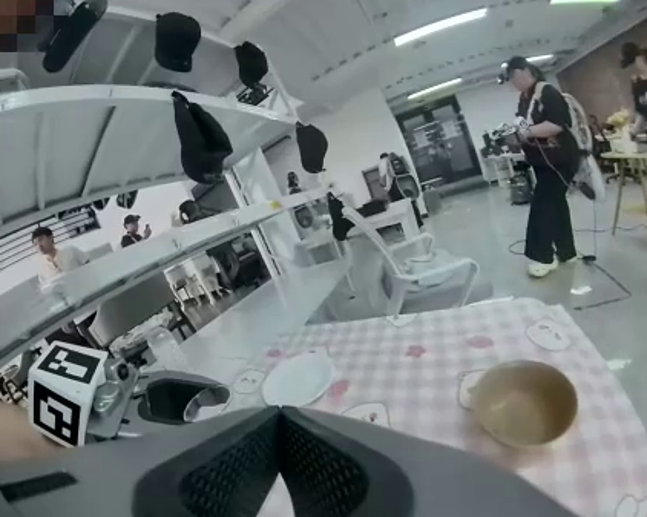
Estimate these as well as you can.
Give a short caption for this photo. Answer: Gripper over a table in a busy workroom
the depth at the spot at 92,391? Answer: Approx. 11.7 centimetres.
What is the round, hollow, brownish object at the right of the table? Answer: A bowl
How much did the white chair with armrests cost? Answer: The photo doesn't show the chair's price, so I can't tell.
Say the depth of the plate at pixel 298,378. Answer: Approx. 42.3 centimetres.
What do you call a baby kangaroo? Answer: A joey
